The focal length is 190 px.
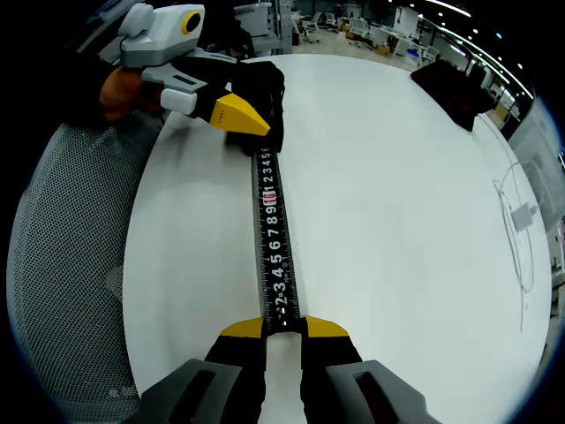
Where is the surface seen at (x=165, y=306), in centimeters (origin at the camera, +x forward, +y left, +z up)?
(12.9, 10.5, -7.3)

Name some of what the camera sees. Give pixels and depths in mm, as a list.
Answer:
- blade [272, 222]: 130 mm
- case [260, 98]: 141 mm

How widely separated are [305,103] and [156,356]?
0.34 metres

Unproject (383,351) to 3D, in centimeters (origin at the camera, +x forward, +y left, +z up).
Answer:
(11.0, -8.1, -10.3)

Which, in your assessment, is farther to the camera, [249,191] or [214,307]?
[249,191]

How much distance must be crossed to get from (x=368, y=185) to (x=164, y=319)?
0.23m

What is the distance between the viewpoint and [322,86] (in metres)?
0.24

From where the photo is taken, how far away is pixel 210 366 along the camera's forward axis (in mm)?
50

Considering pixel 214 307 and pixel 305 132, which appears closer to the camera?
pixel 214 307

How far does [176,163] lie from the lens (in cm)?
19.2

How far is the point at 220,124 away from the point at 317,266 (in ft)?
0.46

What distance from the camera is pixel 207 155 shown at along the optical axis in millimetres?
192

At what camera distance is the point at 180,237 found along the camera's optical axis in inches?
6.07

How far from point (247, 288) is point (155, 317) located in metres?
0.10

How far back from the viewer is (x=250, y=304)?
0.13 m

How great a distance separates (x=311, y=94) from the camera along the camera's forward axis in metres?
0.23

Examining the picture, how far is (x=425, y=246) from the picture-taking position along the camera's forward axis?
0.14 metres

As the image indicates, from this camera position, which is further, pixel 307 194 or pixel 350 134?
pixel 350 134
